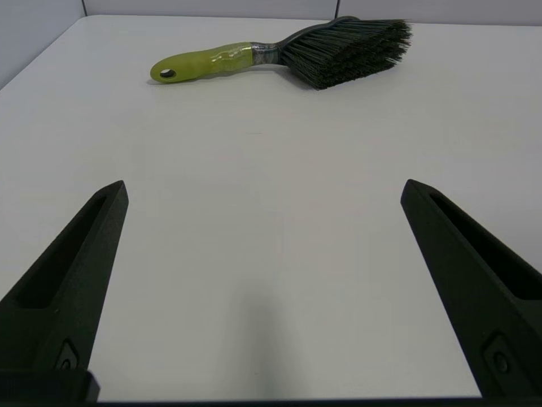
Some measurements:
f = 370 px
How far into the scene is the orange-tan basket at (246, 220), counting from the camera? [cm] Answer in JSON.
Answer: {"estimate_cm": null}
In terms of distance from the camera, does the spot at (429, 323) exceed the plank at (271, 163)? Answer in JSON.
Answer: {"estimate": null}
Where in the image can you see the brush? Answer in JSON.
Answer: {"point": [287, 53]}
